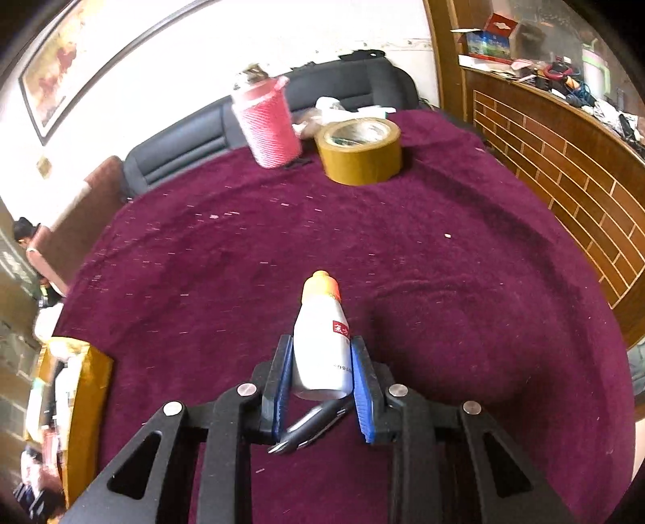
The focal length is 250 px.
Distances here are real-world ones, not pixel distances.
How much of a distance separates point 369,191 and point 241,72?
0.259 m

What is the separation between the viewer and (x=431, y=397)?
13.1cm

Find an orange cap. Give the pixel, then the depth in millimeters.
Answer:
[321,287], 134 millimeters

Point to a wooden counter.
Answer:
(564,161)

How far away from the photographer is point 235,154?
1.533 feet

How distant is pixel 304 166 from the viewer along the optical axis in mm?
346

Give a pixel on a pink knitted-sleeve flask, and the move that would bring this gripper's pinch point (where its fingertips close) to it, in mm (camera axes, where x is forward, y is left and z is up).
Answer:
[268,121], offset (177, 74, 266)

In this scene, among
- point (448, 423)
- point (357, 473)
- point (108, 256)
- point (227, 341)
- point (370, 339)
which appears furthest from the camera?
point (108, 256)

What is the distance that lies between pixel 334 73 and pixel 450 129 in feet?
3.436

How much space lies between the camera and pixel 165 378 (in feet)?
0.600

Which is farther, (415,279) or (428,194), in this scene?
(428,194)

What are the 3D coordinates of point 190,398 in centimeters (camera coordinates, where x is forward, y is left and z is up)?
(16.6, 10.6, -10.0)

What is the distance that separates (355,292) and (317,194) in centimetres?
15.3

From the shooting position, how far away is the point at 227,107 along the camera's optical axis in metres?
1.036

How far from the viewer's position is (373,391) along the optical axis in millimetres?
74

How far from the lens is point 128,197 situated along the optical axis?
1.247 m

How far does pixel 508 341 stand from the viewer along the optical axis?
13.4cm

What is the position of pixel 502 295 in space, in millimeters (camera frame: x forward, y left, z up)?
(155, -144, -14)

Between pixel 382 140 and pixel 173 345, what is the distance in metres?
0.315

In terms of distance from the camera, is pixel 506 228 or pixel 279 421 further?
pixel 506 228
